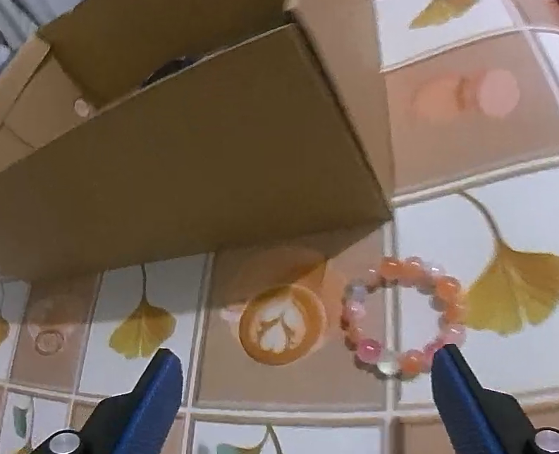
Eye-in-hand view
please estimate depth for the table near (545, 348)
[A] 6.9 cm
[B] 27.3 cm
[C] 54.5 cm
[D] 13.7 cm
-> D
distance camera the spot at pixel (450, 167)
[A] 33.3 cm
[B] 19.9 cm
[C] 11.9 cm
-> B
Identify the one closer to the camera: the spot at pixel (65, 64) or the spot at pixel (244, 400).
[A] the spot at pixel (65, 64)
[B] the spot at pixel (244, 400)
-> B
